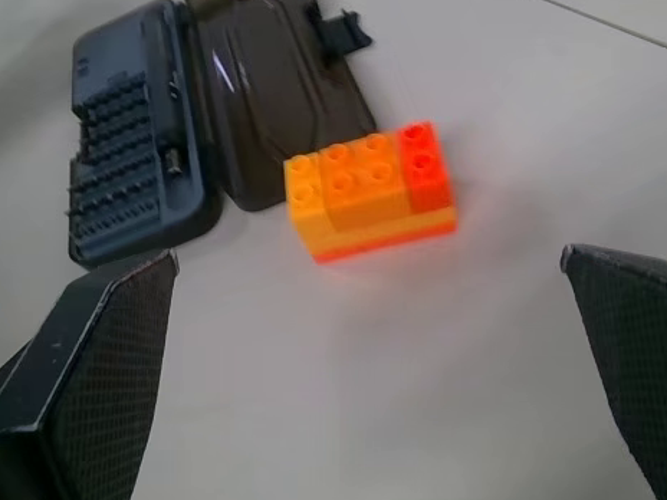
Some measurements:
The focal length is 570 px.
Q: Would you say the point at (266, 48) or the point at (199, 216) is farther from the camera?
a: the point at (199, 216)
b: the point at (266, 48)
A: b
Q: Less than 15 centimeters from the camera: is that where the point at (94, 463) is?
a: Yes
b: No
A: a
Q: please estimate depth for the point at (91, 105)
a: 53.0 centimeters
b: 32.5 centimeters
c: 86.3 centimeters
d: 20.0 centimeters
A: b
